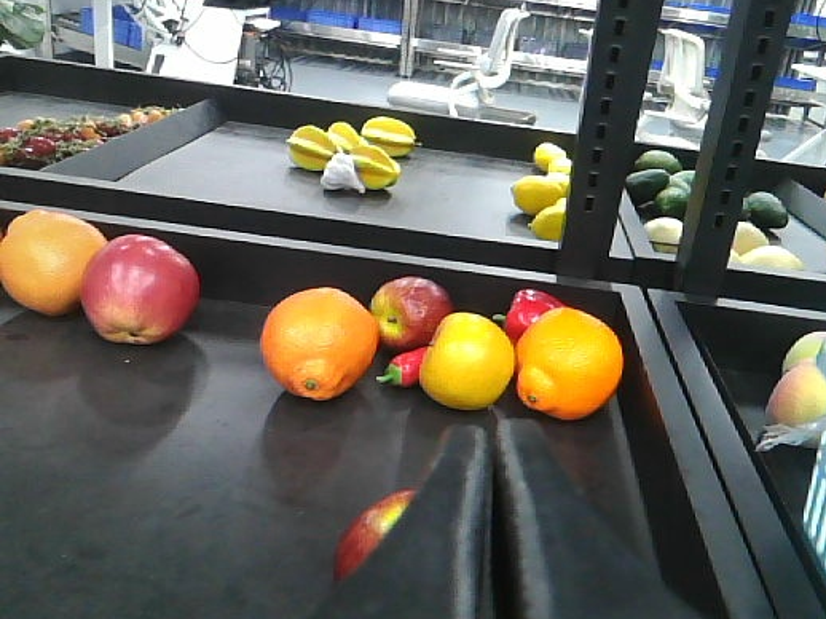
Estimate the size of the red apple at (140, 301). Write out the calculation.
Real size ≈ 9.6 cm
Endpoints: (140, 235), (140, 343)
Size in pixels = 343 - 235 = 108 px
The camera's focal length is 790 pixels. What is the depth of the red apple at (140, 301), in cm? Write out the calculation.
Distance = focal length × real size / size in pixels = 790 × 9.6 / 108 = 70.2 cm
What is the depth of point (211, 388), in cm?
66.7
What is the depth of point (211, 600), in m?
0.45
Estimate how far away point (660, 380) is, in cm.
63.8
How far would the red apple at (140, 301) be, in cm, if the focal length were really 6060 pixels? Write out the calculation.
Distance = focal length × real size / size in pixels = 6060 × 9.6 / 108 = 538.7 cm
